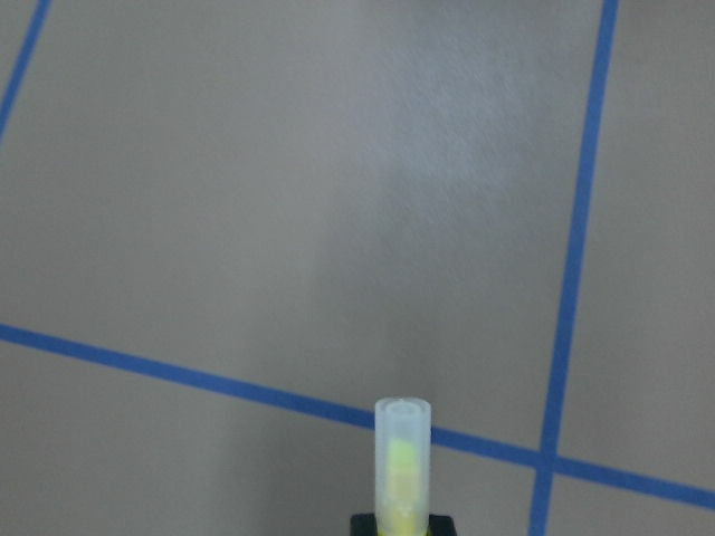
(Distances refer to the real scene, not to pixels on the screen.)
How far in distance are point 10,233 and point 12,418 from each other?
0.121 m

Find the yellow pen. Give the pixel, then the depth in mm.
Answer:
(400,457), 151 mm

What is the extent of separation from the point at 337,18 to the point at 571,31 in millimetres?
159

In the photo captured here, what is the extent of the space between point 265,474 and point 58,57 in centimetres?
32.4

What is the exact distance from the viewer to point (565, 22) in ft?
1.136

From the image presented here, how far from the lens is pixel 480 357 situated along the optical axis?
0.310m

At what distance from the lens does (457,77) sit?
0.345m

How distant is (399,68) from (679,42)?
18.5cm

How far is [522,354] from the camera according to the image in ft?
1.013

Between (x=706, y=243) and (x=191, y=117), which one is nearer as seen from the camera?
(x=706, y=243)

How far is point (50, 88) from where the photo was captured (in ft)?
1.201

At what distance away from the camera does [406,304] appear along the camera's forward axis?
319mm

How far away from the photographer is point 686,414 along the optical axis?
296 mm

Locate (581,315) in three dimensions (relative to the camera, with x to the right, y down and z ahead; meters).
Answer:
(0.135, 0.030, 0.311)

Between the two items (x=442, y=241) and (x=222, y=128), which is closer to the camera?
(x=442, y=241)

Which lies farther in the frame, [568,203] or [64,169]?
[64,169]

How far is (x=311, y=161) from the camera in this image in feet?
1.120

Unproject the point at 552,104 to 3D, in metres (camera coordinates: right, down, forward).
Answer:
(0.127, -0.106, 0.337)
